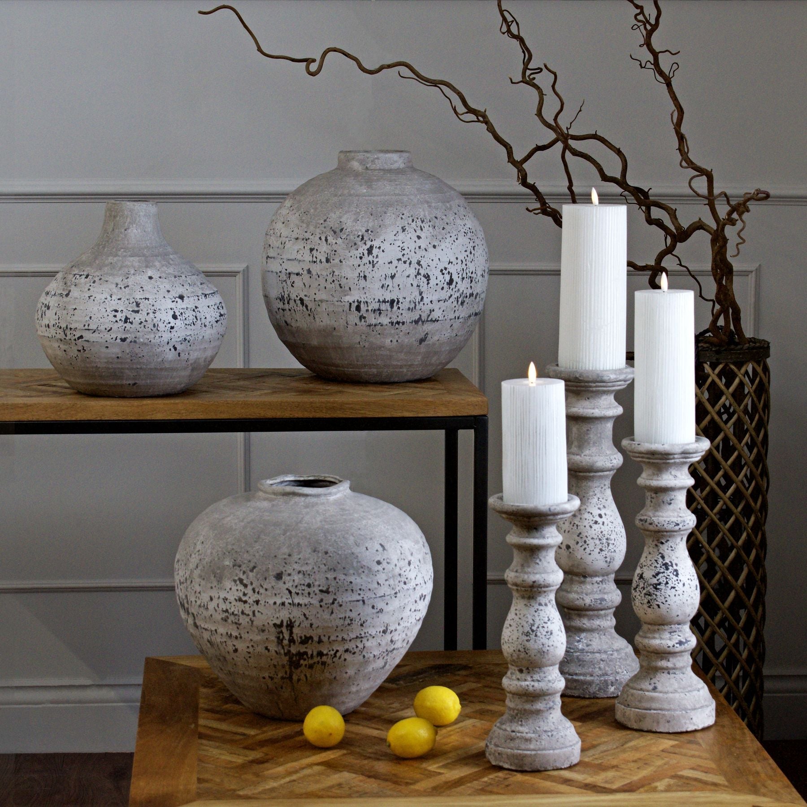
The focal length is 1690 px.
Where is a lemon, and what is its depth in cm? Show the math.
Position in the image: (411, 738)
Edges: (387, 743), (436, 732)
Size in pixels = √((436 − 387)² + (743 − 732)²) = 50 px
Real size ≈ 6.6 cm
Distance from the camera = focal length × real size / size in pixels = 1690 × 6.6 / 50 = 223.1 cm
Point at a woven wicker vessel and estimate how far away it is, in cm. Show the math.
Position in the image: (733, 523)
Edges: (730, 349), (758, 736)
Size in pixels = √((758 − 730)² + (736 − 349)²) = 388 px
Real size ≈ 63.6 cm
Distance from the camera = focal length × real size / size in pixels = 1690 × 63.6 / 388 = 277.0 cm
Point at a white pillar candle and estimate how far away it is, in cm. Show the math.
Position in the image: (593, 286)
Edges: (590, 369), (595, 191)
Size in pixels = √((595 − 590)² + (369 − 191)²) = 178 px
Real size ≈ 23.9 cm
Distance from the camera = focal length × real size / size in pixels = 1690 × 23.9 / 178 = 226.9 cm
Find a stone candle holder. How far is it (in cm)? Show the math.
Position in the image: (592, 538)
Edges: (590, 371), (595, 696)
Size in pixels = √((595 − 590)² + (696 − 371)²) = 325 px
Real size ≈ 44.6 cm
Distance from the camera = focal length × real size / size in pixels = 1690 × 44.6 / 325 = 231.9 cm
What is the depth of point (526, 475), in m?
2.022
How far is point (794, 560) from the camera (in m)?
3.148
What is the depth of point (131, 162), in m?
2.977
